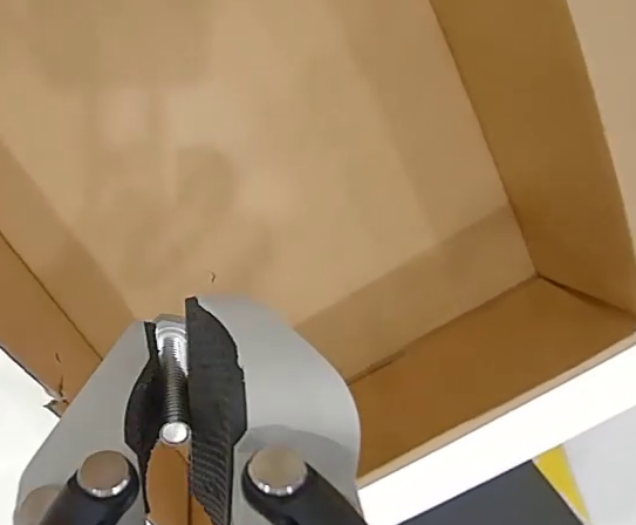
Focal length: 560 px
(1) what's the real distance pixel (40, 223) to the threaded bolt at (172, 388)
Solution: roughly 15.6cm
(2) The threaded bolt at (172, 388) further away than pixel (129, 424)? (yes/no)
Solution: yes
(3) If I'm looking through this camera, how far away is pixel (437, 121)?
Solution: roughly 25.8cm
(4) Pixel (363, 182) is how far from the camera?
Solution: roughly 26.0cm
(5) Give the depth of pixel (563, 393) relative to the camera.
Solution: roughly 32.1cm
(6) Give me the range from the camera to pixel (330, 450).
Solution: roughly 9.4cm
